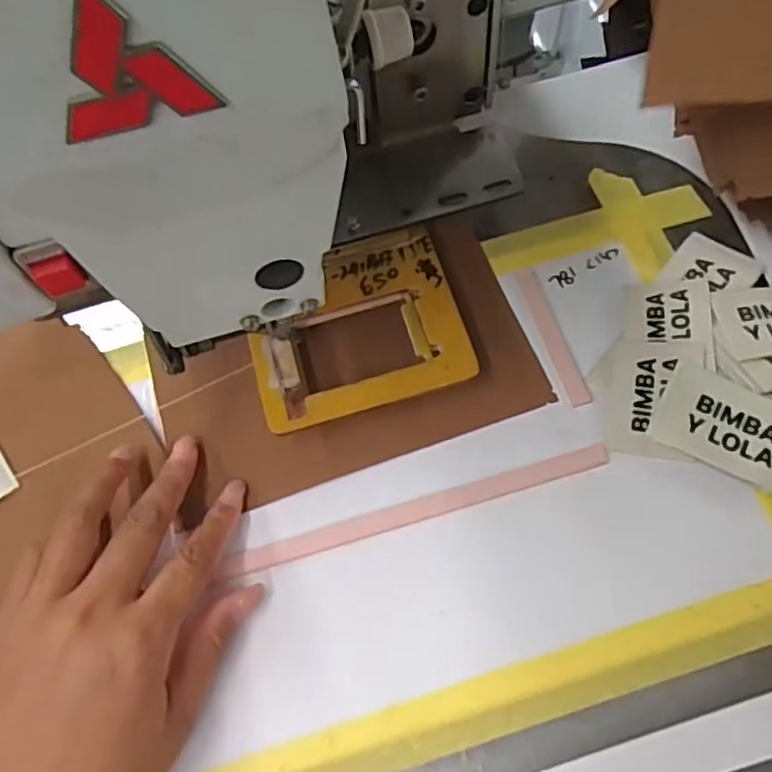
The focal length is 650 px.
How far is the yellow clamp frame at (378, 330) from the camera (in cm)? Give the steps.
Edges: (251, 358), (454, 299)
Physical size ≈ 10.7 cm
Apparent size = √((454 - 251)² + (358 - 299)²) = 211 px
Distance = focal length · physical size / apparent size = 650 · 10.7 / 211 = 33.0 cm
